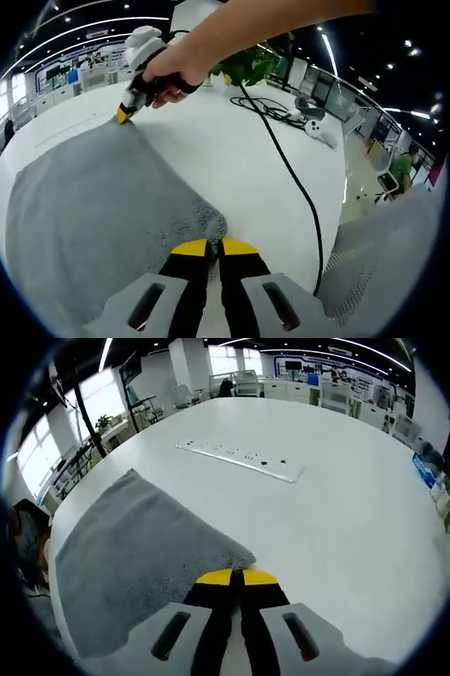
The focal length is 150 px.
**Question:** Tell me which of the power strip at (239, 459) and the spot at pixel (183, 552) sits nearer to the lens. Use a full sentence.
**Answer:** Looking at the power strip at (239, 459) and the spot at pixel (183, 552), what sits nearer the lens is the spot at pixel (183, 552).

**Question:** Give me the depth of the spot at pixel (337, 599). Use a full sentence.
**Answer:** From the viewpoint of this photo, the spot at pixel (337, 599) is 90 mm away.

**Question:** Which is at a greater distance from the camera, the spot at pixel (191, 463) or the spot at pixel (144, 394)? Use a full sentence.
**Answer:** As for the spot at pixel (191, 463) and the spot at pixel (144, 394), the farther away is the spot at pixel (144, 394).

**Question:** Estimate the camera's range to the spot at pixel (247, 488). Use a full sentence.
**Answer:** The distance from the camera to the spot at pixel (247, 488) comes out to 203 mm.

